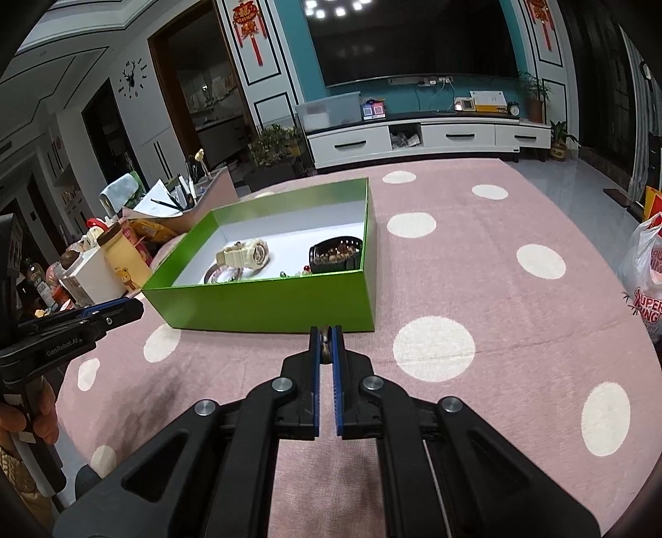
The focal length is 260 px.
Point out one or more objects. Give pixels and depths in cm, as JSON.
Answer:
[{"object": "dotted tabletop", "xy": [476, 290], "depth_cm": 23.2}, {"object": "box", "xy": [265, 306], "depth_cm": 22.8}]

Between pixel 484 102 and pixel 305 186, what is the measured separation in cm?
200.4

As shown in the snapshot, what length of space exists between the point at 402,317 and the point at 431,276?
65mm

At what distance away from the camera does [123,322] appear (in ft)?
0.503

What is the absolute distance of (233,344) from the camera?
257 millimetres

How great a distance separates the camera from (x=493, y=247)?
27.2cm

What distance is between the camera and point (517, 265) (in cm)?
23.8

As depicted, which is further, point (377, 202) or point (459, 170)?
point (459, 170)

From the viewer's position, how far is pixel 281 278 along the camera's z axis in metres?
0.202

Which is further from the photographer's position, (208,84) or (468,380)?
(208,84)

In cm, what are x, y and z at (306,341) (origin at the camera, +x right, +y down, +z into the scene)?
(-2.0, 7.0, 24.0)

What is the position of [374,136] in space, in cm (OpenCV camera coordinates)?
(33.9, -95.5, 164.3)

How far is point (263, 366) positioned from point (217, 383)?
54 mm

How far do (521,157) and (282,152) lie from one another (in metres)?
2.089

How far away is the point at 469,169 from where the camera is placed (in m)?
0.471

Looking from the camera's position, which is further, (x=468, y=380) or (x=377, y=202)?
(x=377, y=202)

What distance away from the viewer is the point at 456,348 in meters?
0.192

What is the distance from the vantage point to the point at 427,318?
225 mm
